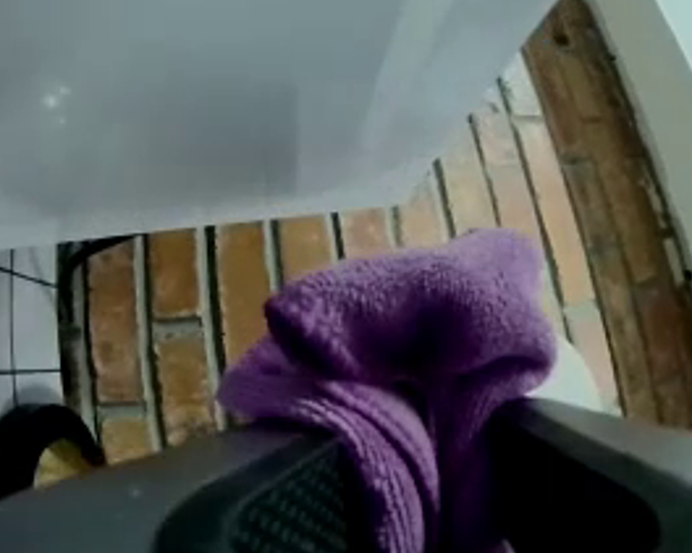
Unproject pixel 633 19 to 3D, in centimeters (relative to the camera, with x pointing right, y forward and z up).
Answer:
(40.1, 39.2, 35.8)

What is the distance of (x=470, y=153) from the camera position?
41.1cm

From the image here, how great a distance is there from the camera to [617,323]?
0.412 meters

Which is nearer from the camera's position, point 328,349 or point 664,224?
point 328,349

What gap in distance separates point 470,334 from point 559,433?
0.093 ft

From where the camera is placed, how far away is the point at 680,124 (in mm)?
363

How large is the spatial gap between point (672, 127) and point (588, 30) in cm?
24.3

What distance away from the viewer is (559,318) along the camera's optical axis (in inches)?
15.76

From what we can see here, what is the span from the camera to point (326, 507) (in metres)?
0.084

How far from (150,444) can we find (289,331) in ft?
1.010

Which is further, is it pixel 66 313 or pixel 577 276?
pixel 577 276

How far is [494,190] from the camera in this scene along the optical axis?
16.12 inches

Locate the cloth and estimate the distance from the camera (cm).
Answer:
[402,378], 9.4 cm

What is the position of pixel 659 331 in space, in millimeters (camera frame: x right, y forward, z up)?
(397, 420, -88)

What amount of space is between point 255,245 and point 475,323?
291 millimetres

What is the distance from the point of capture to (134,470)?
0.212 feet

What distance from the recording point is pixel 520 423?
8.4 centimetres

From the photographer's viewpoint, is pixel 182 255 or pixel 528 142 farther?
pixel 528 142
